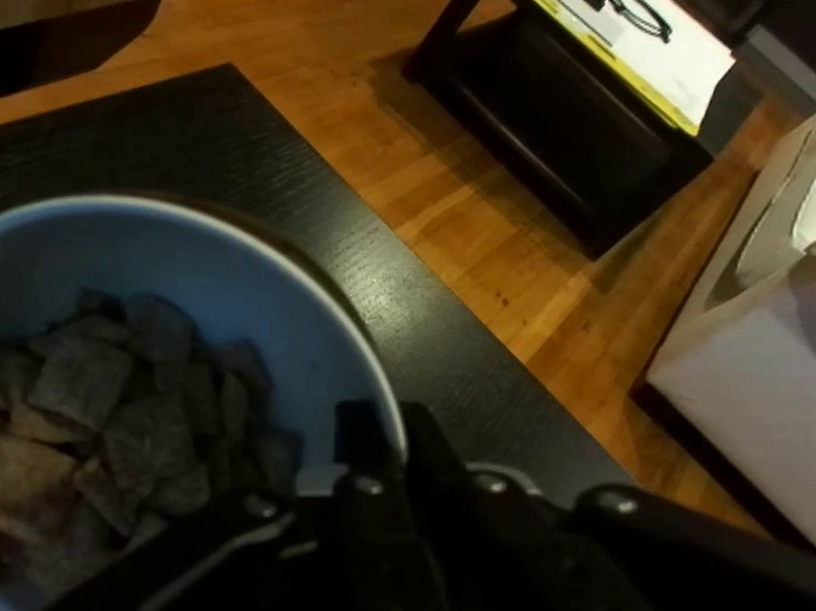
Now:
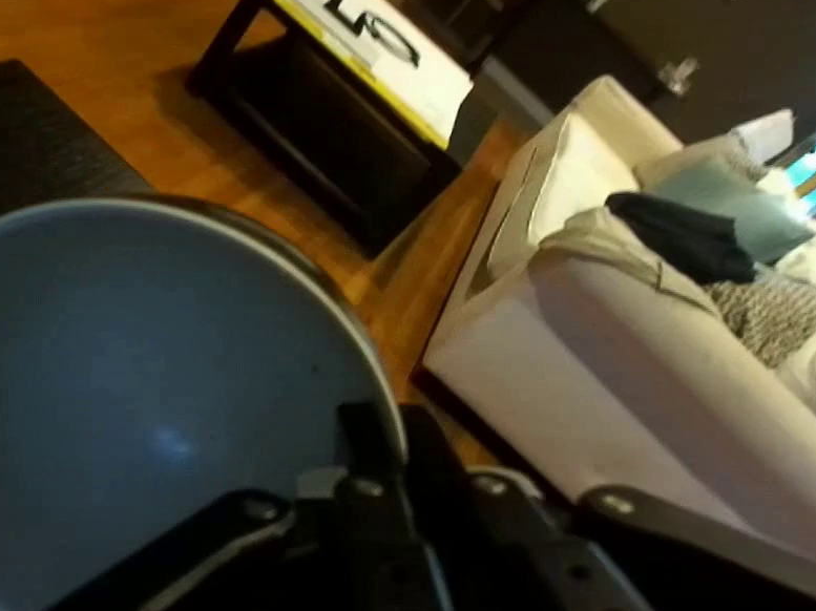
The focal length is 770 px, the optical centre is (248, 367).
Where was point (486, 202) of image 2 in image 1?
[740, 195]
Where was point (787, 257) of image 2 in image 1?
out of view
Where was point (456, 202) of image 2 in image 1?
[702, 194]
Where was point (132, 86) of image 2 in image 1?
[347, 73]
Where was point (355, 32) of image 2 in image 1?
[595, 5]
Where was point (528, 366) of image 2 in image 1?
[780, 390]
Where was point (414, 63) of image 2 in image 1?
[664, 38]
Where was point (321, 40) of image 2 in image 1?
[555, 17]
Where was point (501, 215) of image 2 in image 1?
[758, 211]
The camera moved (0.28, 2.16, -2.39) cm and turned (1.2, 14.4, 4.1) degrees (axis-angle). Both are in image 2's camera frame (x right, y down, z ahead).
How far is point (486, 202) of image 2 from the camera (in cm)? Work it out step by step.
Same point in image 1: (740, 195)
Lens distortion: small
With the camera's turn undone = (740, 195) rotated by (-1.2, -14.4, -4.1) degrees = (489, 206)
Disparity in y = 206 - 202 = 4 px, too small to triangulate
Estimated depth ~ 349.7 cm
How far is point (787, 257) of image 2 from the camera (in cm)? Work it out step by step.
Same point in image 1: out of view, so can't triangulate
Estimated depth ~ 250.1 cm
